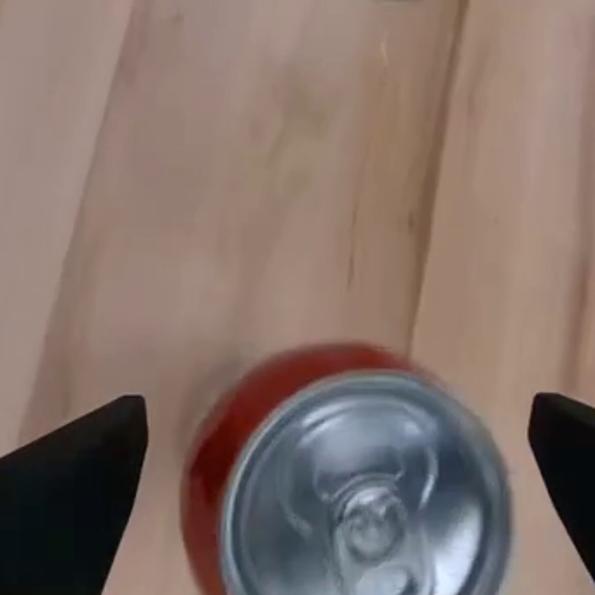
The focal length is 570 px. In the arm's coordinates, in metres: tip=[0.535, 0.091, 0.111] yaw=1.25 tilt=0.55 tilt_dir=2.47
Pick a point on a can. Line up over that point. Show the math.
Can: at (344, 494)
Spot straight below the gripper: (347, 413)
Error right in the picture ≈ -0.004 m
Error up in the picture ≈ -0.013 m
Picture right, in the arm's axes = (cos(yaw), sin(yaw)) = (cos(1.25), sin(1.25)) = (0.315, 0.949)
Picture up, in the arm's axes = (-sin(yaw), cos(yaw)) = (-0.949, 0.315)
Move = error right × picture right + error up × picture up = -0.004 × (0.315, 0.949) + (-0.013) × (-0.949, 0.315) = (0.011, -0.008) m
New position = tip + move = (0.535, 0.091) + (0.011, -0.008) = (0.546, 0.083) m
Distance to move = √(0.011² + (-0.008)²) = 0.014 m
Lined up before moving (within 0.02 m)? 0.014 < 0.02, so yes
